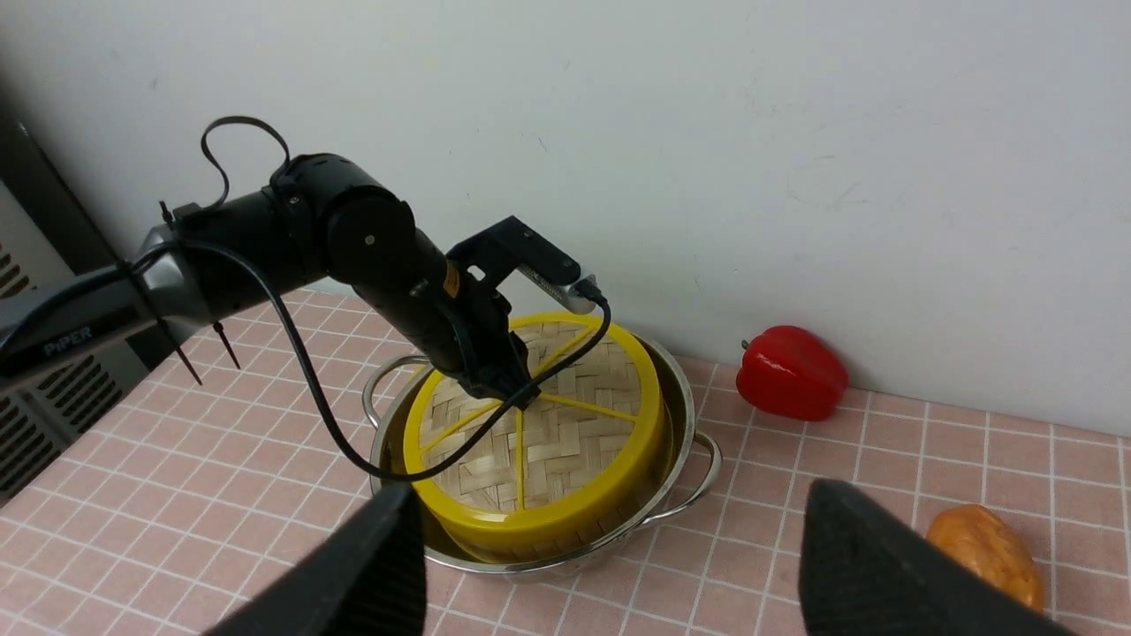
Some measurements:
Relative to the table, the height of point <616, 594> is 0.0cm.
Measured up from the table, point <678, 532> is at 0.0cm.
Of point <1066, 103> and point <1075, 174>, point <1066, 103> is higher.
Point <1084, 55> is 31.4cm above the table.
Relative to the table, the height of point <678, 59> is 31.1cm.
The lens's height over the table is 57.2cm.
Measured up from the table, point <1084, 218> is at 19.7cm.
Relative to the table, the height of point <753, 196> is 19.6cm.
